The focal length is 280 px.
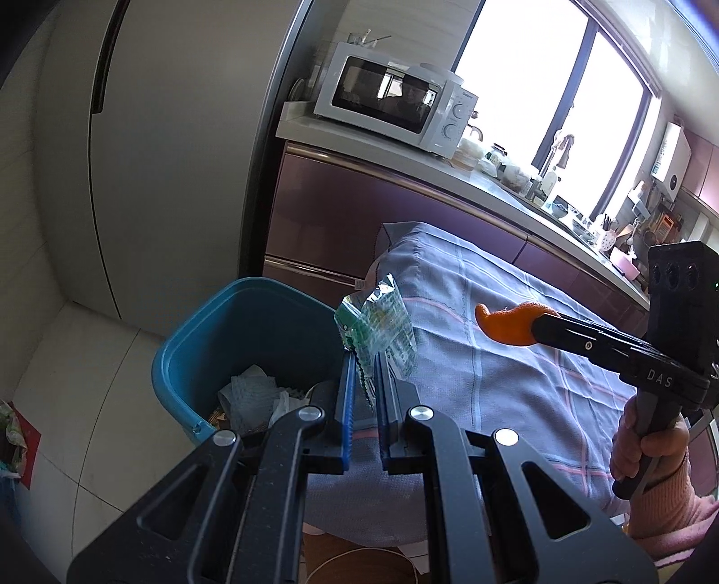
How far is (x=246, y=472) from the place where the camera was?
62 mm

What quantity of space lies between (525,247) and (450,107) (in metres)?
0.482

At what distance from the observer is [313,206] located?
0.660 meters

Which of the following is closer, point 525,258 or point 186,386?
point 186,386

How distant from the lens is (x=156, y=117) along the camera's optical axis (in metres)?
0.383

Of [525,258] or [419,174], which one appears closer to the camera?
[419,174]

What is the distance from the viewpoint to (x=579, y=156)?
3.787ft

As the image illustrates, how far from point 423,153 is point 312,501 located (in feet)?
2.868

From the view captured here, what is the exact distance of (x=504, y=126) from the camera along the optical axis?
1080 mm

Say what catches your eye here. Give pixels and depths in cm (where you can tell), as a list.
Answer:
- blue trash bin (216, 333): 29.7 cm
- crinkled clear-and-green plastic wrapper (382, 326)

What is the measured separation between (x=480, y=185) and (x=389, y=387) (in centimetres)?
76.7

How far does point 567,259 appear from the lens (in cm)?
77.7

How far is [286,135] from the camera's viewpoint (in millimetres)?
537

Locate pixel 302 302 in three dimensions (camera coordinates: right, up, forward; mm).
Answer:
(-73, -15, 330)

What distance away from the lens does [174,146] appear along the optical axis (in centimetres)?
43.9

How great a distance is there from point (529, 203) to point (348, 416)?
135.3cm

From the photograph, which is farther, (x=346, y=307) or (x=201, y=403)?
(x=201, y=403)

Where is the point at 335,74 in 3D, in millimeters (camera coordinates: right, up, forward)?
(-78, 608, 603)
